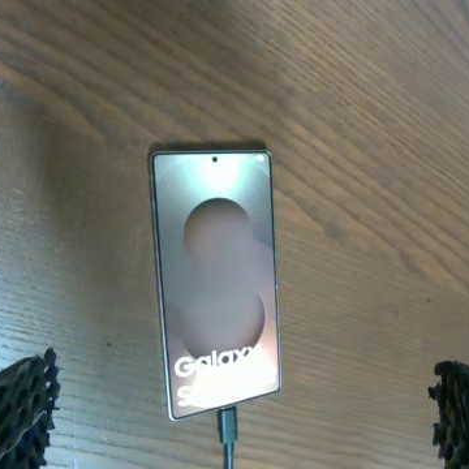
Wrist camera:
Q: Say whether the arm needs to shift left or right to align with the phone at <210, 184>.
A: left
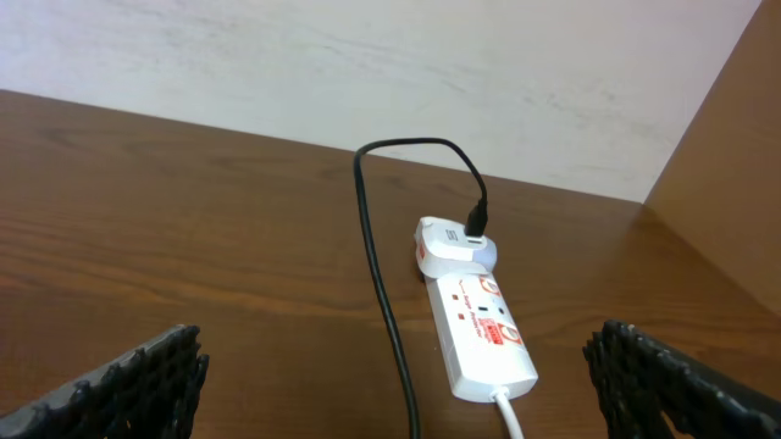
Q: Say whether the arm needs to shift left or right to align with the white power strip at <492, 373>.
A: right
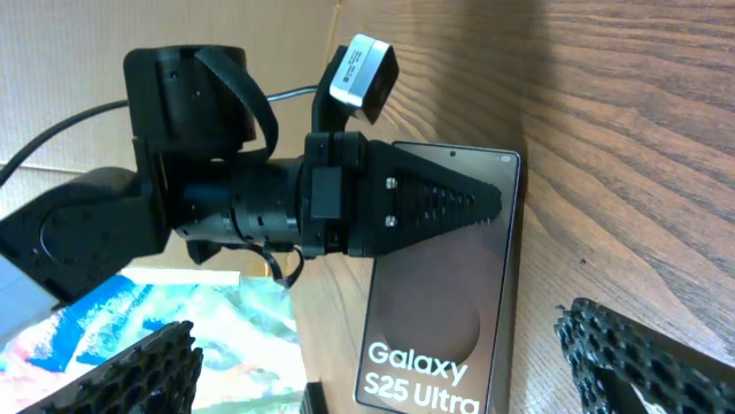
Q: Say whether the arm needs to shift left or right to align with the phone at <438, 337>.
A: right
